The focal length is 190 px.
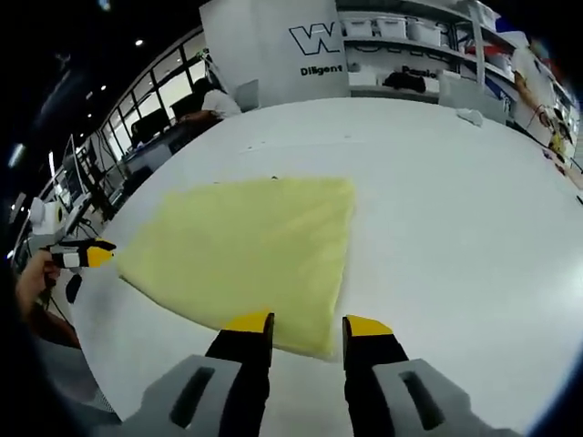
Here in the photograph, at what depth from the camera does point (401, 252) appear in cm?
16.3

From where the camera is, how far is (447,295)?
12.1 cm

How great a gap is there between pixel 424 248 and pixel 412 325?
3.07 inches

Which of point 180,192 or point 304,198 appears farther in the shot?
point 180,192

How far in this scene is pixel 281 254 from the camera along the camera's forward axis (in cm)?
18.5

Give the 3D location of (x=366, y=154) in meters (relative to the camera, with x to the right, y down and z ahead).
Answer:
(0.115, -0.126, 0.305)

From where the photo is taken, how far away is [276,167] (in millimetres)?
325

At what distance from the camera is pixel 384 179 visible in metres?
0.24

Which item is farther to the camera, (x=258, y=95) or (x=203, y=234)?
(x=258, y=95)

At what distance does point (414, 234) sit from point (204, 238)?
246 millimetres

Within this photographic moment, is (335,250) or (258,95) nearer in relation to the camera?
(335,250)

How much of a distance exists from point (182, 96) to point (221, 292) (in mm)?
4094

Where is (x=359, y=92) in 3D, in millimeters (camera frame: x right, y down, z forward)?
(569, -1305, 1470)

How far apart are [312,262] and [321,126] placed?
0.41 m

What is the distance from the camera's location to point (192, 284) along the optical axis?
0.591 ft

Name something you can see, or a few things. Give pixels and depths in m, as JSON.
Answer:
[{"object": "garment", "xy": [246, 249], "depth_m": 0.198}]

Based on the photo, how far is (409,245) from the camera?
166 millimetres

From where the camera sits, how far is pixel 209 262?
0.647 ft
